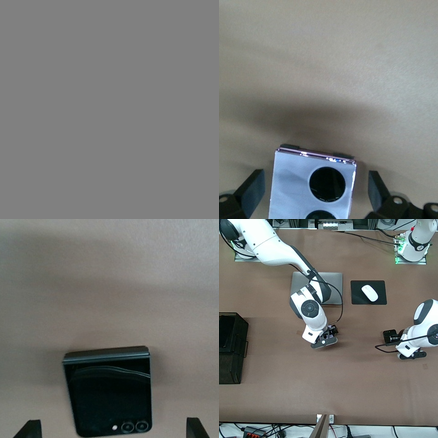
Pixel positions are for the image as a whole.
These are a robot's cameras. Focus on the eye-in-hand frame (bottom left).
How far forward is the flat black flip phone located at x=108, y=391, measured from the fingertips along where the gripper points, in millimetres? 49 mm from the fingertips.
